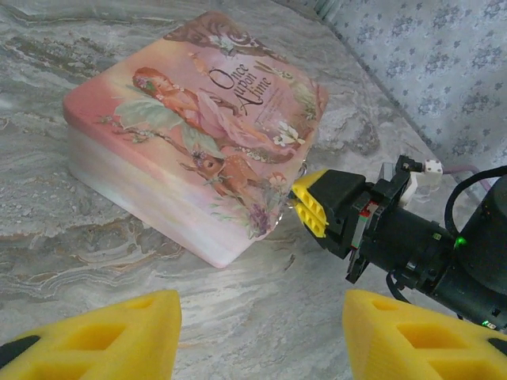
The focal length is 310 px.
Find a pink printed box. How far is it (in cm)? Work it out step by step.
Location: (192, 134)
Opposite edges: (108, 69), (289, 187)
Span in the image = sqrt((289 - 108)^2 + (187 - 69)^2) = 216 px
Physical span: about 17.6 cm
Distance from the camera = focal length * physical span / span in the image = 310 * 17.6 / 216 = 25.3 cm
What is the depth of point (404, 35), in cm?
67.4
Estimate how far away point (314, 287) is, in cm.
33.2
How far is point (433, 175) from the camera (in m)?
0.297
